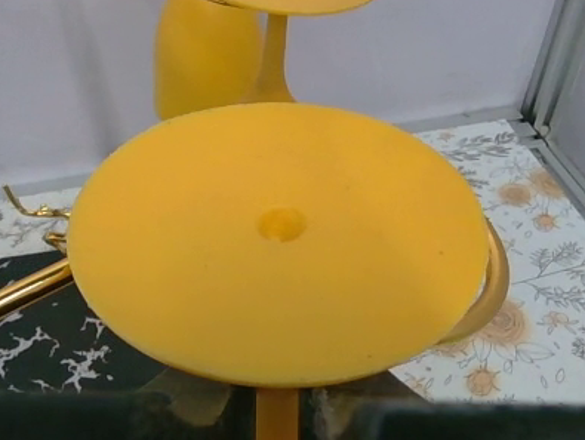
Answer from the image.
How far back from the lens is point column 139, row 248? A rough figure will do. Don't use digits. -> ten centimetres
Camera distance of point column 419, row 126? A rough figure will do. Don't use digits. -> sixty-one centimetres
Tell me if point column 262, row 205 is farther away than point column 434, row 51. True or false? -> false
What's the as-the-crow-flies distance from point column 434, row 51 to point column 262, row 205? A rough figure will do. Don't use digits. -> fifty-one centimetres
Tell me if point column 572, row 20 is beyond 30 centimetres from the camera. True or false? -> true
From the camera, how far is point column 369, row 360? A rough figure will do. Don't use digits. -> eight centimetres
How far is point column 52, row 215 from me, looking through this camera? A rough figure will do. Don't use digits. -> fifty-two centimetres
how far point column 139, row 248 from point column 419, row 126
A rough figure will do. Don't use digits. -> fifty-five centimetres
